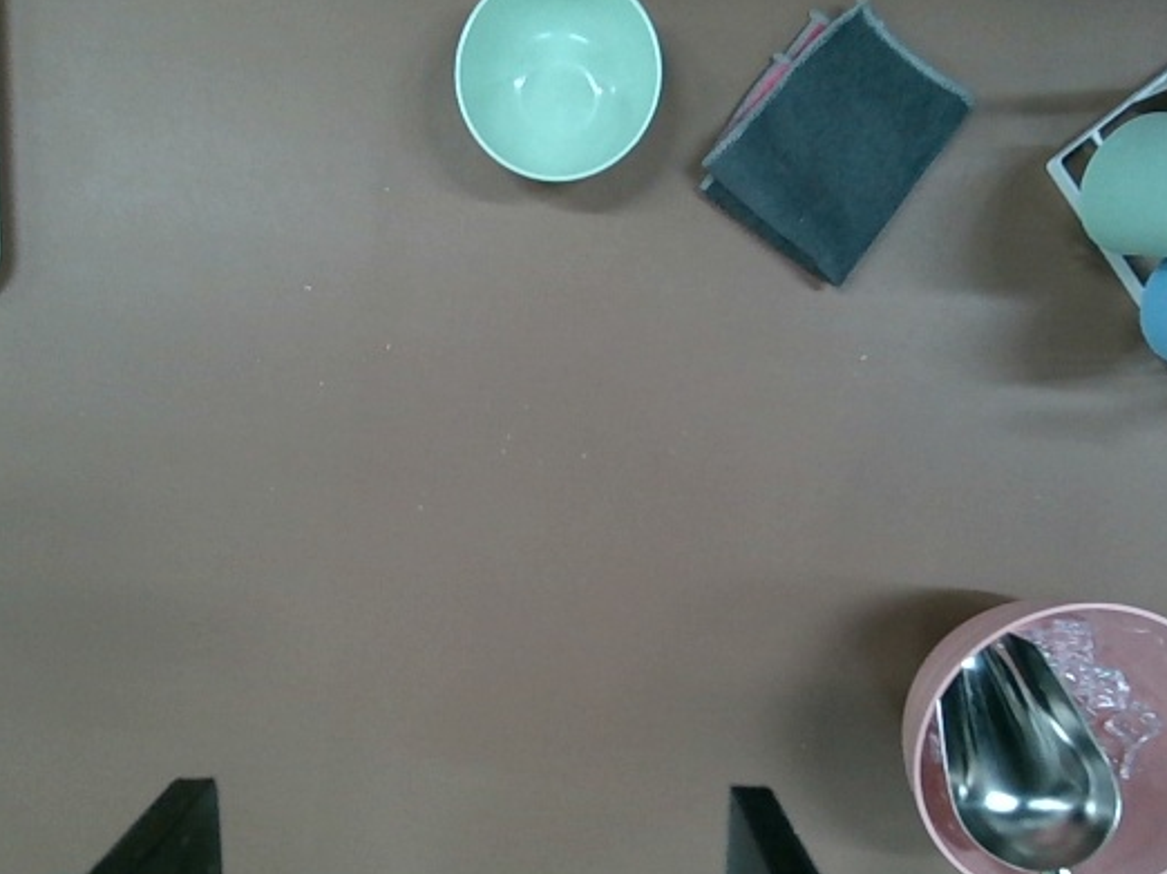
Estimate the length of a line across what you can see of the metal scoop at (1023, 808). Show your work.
Actual size ≈ 9.9 cm
Edges: (975, 837), (1107, 761)
Size in the image = √((1107 - 975)² + (837 - 761)²) = 152 px
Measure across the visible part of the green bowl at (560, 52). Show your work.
Actual size ≈ 12.2 cm
Edges: (454, 71), (660, 71)
Size in the image = 660 - 454 = 206 px
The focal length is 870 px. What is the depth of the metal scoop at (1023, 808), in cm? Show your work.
Depth = focal length × actual size / size in the image = 870 × 9.9 / 152 = 56.7 cm
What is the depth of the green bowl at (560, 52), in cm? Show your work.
Depth = focal length × actual size / size in the image = 870 × 12.2 / 206 = 51.5 cm
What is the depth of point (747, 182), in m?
0.539
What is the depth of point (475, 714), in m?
0.623
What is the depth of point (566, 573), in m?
0.604
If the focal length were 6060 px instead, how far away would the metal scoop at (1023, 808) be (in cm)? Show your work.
Depth = focal length × actual size / size in the image = 6060 × 9.9 / 152 = 394.7 cm
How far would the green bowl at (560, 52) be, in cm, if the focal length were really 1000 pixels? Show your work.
Depth = focal length × actual size / size in the image = 1000 × 12.2 / 206 = 59.2 cm
